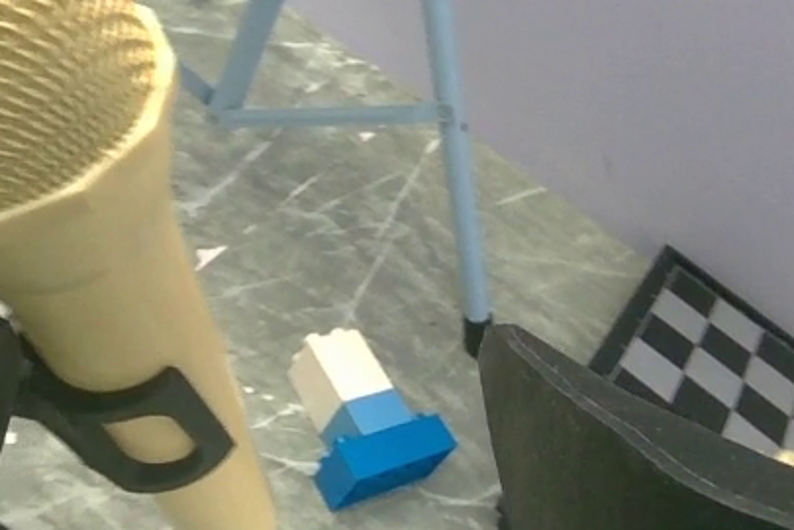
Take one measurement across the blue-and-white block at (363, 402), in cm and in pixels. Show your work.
Real size ≈ 8.3 cm
Edge pixels: (337, 329), (395, 488)
Size in pixels = √((395 - 337)² + (488 - 329)²) = 169 px
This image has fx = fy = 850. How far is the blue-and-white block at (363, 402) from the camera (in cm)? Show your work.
Depth = focal length × real size / size in pixels = 850 × 8.3 / 169 = 41.7 cm
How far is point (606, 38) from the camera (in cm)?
60.7
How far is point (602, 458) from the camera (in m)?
0.094
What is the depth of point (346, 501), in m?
0.400
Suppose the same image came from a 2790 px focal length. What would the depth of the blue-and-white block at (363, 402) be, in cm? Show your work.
Depth = focal length × real size / size in pixels = 2790 × 8.3 / 169 = 137.0 cm
